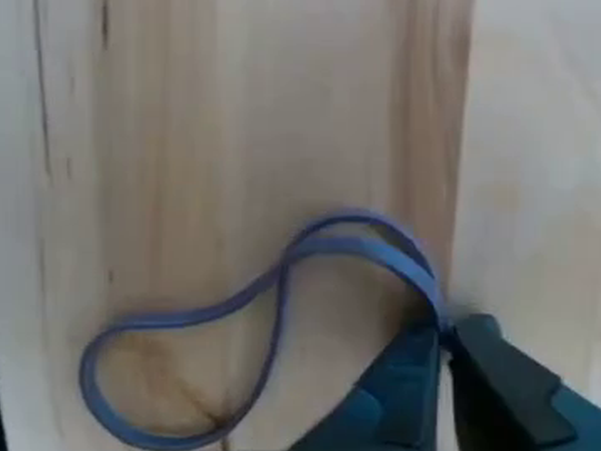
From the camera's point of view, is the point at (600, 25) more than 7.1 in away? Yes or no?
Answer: no
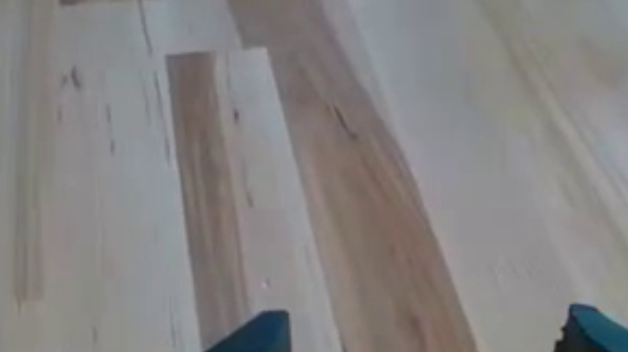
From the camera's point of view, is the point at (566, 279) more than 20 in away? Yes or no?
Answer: no
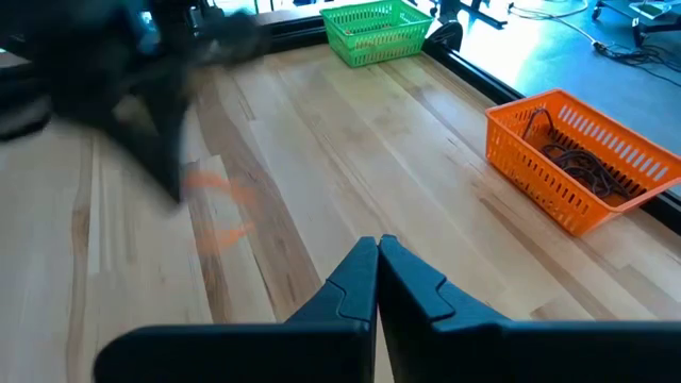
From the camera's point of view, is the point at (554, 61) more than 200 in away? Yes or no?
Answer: no
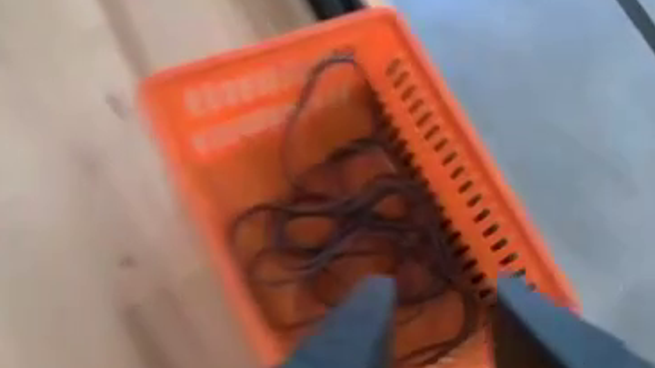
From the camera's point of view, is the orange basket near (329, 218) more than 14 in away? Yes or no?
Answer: no
